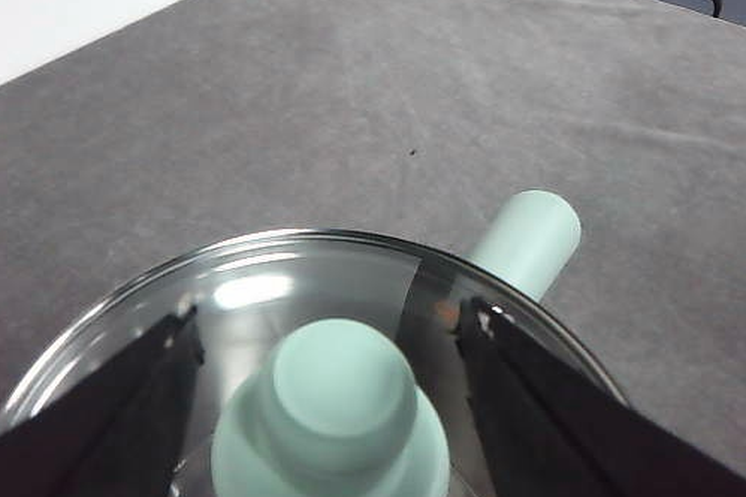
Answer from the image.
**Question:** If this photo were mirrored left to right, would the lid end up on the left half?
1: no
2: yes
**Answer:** 1

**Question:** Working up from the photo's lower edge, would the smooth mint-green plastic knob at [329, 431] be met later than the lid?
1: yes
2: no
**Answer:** 2

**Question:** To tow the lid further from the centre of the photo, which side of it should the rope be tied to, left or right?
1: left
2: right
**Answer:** 1

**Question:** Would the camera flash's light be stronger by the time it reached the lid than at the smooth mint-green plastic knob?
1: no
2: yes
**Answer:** 1

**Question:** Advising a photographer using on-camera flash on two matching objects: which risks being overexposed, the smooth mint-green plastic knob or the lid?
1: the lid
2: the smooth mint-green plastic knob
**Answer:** 2

